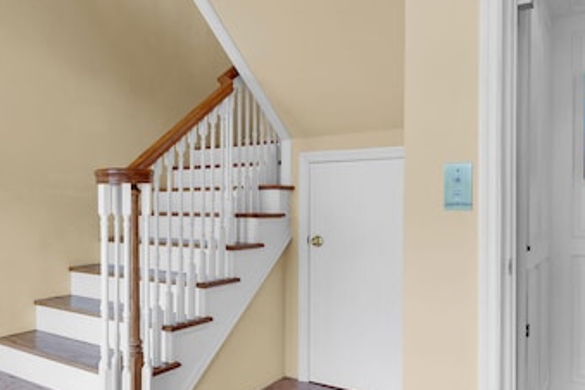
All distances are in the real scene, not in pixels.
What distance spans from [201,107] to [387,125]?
108 cm

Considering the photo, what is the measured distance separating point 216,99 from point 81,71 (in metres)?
0.95

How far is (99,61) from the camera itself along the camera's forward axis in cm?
330

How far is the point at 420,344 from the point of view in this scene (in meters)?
1.97

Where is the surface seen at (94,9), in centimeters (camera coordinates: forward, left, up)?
(325, 128, 120)

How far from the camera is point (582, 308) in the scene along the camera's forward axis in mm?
3261

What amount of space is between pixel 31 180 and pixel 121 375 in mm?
1411

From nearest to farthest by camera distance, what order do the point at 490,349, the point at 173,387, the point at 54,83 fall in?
1. the point at 490,349
2. the point at 173,387
3. the point at 54,83

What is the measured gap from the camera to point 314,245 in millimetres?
3422

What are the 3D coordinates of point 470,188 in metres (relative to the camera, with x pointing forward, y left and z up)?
(1.88, -0.58, 0.02)

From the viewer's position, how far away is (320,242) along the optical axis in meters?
3.40

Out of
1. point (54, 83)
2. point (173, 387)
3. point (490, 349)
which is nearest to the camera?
point (490, 349)

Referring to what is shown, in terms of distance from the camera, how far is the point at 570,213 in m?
3.30

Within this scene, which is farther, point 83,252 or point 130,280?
point 83,252

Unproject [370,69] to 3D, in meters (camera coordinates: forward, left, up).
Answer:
(2.79, -0.38, 0.64)

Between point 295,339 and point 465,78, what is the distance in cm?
213

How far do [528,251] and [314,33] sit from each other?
1.41 m

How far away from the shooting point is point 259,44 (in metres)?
2.88

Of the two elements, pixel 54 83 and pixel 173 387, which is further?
pixel 54 83

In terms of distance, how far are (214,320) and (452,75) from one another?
166 centimetres

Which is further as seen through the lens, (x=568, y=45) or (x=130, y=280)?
(x=568, y=45)

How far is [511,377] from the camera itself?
1.91 m

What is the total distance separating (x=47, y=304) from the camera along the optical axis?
2791 mm
